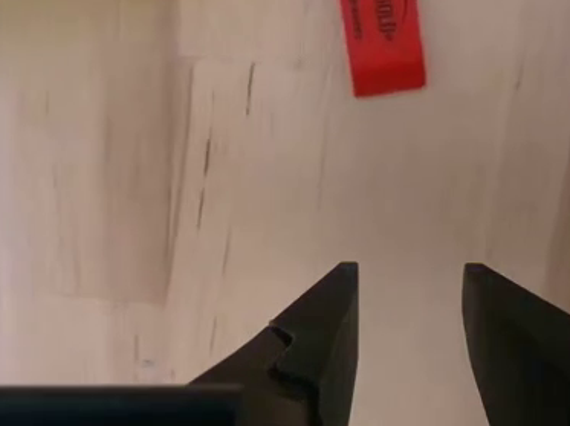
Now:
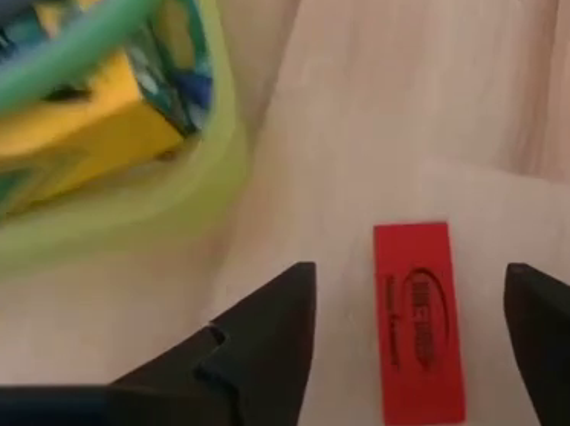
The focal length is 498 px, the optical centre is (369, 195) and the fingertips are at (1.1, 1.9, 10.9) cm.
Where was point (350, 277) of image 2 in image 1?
out of view
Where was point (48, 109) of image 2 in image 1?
out of view
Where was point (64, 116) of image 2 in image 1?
out of view
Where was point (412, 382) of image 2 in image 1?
[376, 54]
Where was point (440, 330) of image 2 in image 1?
[400, 2]
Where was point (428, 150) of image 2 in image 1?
out of view
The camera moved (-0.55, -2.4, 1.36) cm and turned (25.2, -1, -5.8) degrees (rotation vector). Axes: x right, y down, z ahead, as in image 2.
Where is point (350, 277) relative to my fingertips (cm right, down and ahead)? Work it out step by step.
In image 1: out of view, so can't triangulate
Estimated depth ≈ 13.3 cm
Right of the camera = (x - centre x) · depth / focal length = (350 - 369) · 13.3 / 498 = -0.5 cm
Down from the camera = (y - centre y) · depth / focal length = (277 - 195) · 13.3 / 498 = 2.2 cm
From the fingertips = (right, down, depth) - fingertips = (-0.5, 2.2, 13.3) - (1.1, 1.9, 10.9) = (-1.6, 0.3, 2.4) cm
Between the fingers? no
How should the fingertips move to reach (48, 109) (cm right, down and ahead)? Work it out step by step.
In image 1: out of view, so can't triangulate
Estimated depth ≈ 11.1 cm
Right of the camera = (x - centre x) · depth / focal length = (48 - 369) · 11.1 / 498 = -7.2 cm
Down from the camera = (y - centre y) · depth / focal length = (109 - 195) · 11.1 / 498 = -1.9 cm
From the fingertips = (right, down, depth) - fingertips = (-7.2, -1.9, 11.1) - (1.1, 1.9, 10.9) = (-8.3, -3.8, 0.2) cm
Between the fingers? no
